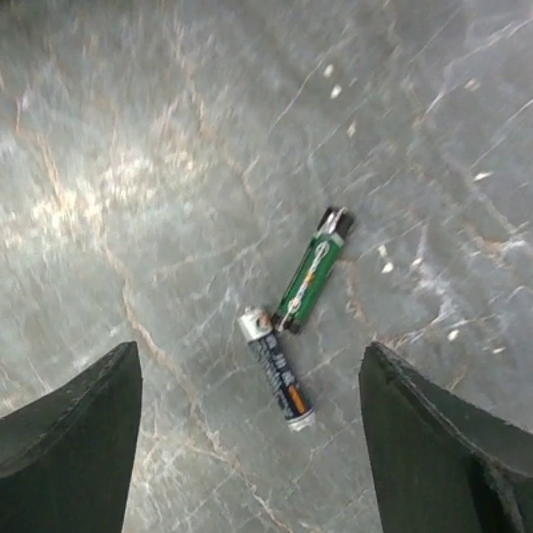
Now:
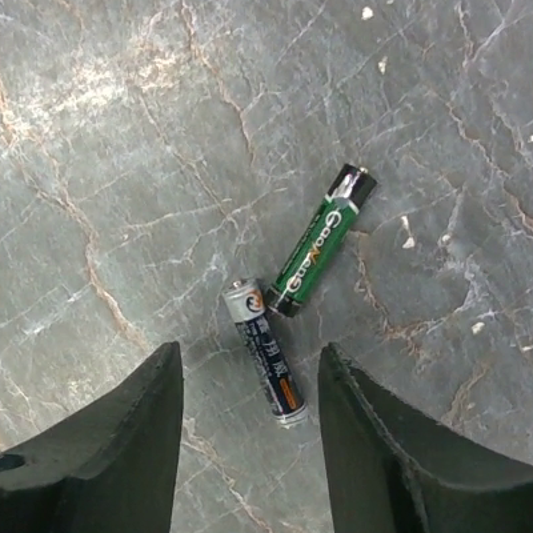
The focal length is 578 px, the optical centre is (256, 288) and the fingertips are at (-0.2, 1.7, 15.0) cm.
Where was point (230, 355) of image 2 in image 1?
[245, 372]
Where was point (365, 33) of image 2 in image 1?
[336, 107]
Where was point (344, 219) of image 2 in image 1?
[331, 249]
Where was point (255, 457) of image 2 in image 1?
[273, 463]
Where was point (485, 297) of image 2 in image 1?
[456, 309]
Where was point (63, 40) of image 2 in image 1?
[101, 128]
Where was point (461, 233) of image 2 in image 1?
[430, 257]
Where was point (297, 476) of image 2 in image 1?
[311, 478]
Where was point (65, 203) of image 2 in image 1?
[105, 254]
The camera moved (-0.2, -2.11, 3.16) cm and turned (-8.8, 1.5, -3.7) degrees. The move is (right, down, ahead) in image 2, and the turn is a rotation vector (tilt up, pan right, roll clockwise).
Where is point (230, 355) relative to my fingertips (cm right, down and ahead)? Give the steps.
Same point in image 1: (245, 372)
Lens distortion: small
Corrected for the turn = (245, 372) rotated by (8.8, -1.5, 3.7) degrees = (228, 281)
Disparity in y = 281 - 355 = -74 px
Pixels from centre = 281 - 288 = -7 px
Depth = (focal length × move down - pixels from centre × move ahead) / disparity = (578 × (-2.11) - (-7) × 3.16) / (-74) = (-1219.58 - (-22.12)) / (-74) = -1197.46 / (-74) = 16.2 cm
Right of the camera = (x - centre x) × depth / focal length = (230 - 256) × 16.2 / 578 = -0.7 cm
Down from the camera = (y - centre y) × depth / focal length = (355 - 288) × 16.2 / 578 = 1.9 cm
Offset = (right, down, depth) - fingertips = (-0.7, 1.9, 16.2) - (-0.2, 1.7, 15.0) = (-0.5, 0.2, 1.2) cm
Would closing now pinch that exact spot? maybe
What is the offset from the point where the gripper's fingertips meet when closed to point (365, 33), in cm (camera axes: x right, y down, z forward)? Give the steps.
Same point in image 1: (336, 107)
Lens distortion: small
Corrected for the turn = (336, 107) rotated by (8.8, -1.5, 3.7) degrees = (340, 10)
Disparity in x = 340 - 365 = -25 px
Pixels from centre = 340 - 256 = 84 px
Depth = (focal length × move right - pixels from centre × move ahead) / disparity = (578 × (-0.2) - 84 × 3.16) / (-25) = (-115.6 - 265.44) / (-25) = -381.04 / (-25) = 15.2 cm
Right of the camera = (x - centre x) × depth / focal length = (365 - 256) × 15.2 / 578 = 2.9 cm
Down from the camera = (y - centre y) × depth / focal length = (33 - 288) × 15.2 / 578 = -6.7 cm
Offset = (right, down, depth) - fingertips = (2.9, -6.7, 15.2) - (-0.2, 1.7, 15.0) = (3.1, -8.4, 0.2) cm
Would closing now pinch that exact spot? no
